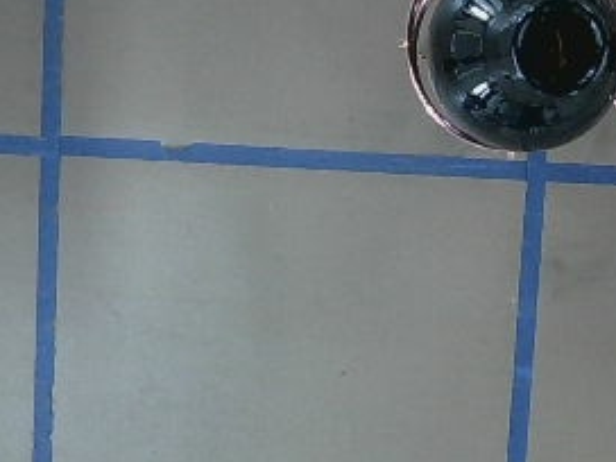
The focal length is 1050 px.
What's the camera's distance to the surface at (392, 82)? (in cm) 52 cm
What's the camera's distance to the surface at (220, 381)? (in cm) 55 cm
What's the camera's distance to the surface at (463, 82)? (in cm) 35 cm
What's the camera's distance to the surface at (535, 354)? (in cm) 52 cm
